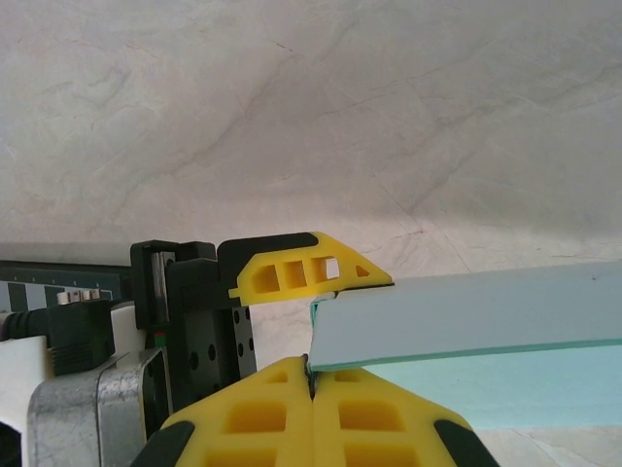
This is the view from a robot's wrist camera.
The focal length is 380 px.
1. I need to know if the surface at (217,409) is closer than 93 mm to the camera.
yes
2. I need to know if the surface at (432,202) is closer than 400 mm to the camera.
yes
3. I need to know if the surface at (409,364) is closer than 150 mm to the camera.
yes
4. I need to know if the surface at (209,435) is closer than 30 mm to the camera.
no
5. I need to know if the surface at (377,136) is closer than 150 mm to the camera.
no
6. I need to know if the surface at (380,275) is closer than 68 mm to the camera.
no
